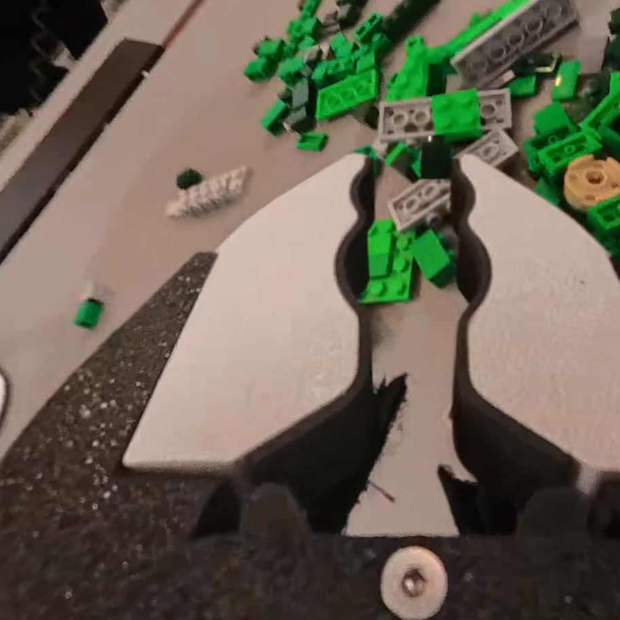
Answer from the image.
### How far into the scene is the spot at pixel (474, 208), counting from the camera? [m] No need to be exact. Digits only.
0.10

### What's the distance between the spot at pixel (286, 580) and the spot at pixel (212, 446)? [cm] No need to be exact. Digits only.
2

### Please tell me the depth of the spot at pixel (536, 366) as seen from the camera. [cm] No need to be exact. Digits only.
7

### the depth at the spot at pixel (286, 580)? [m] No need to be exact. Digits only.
0.06

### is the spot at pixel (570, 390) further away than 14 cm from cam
No

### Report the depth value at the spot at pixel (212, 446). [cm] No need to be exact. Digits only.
7

